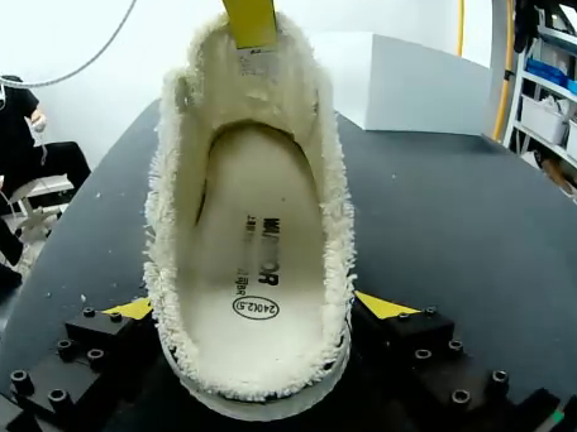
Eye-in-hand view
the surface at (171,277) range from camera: 7.7 cm
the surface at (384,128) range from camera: 36.1 cm
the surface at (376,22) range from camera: 120.9 cm
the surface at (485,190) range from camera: 23.9 cm
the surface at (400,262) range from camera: 15.7 cm
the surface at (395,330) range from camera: 7.4 cm
